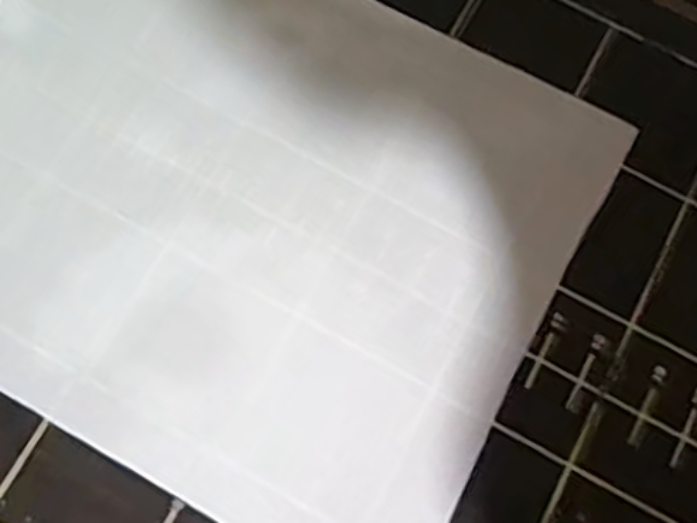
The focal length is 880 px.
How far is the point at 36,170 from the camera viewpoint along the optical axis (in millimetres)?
605

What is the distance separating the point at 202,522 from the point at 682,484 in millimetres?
296

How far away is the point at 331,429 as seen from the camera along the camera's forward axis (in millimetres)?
565

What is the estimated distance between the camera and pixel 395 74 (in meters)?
0.621

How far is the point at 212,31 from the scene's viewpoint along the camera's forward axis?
2.037 ft

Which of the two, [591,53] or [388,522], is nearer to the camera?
[388,522]

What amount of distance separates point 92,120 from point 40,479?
0.240m

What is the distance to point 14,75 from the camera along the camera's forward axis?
61.8cm

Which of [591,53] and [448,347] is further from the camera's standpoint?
[591,53]

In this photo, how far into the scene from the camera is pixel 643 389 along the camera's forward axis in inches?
22.58

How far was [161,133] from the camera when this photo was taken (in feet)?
2.002

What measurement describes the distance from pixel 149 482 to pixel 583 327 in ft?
0.962

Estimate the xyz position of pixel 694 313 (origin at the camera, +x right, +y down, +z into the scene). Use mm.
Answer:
(228, 33, 586)

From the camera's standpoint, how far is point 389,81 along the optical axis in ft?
2.034

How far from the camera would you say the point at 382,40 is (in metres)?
0.625

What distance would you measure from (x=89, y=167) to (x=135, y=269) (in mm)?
80

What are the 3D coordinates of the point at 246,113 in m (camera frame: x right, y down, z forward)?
(-0.071, -0.104, 0.612)

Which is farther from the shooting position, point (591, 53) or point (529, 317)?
point (591, 53)

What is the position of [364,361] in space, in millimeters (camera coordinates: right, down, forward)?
(10, 63, 574)

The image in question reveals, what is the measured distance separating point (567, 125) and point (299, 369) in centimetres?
25.0

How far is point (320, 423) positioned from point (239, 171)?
0.177m
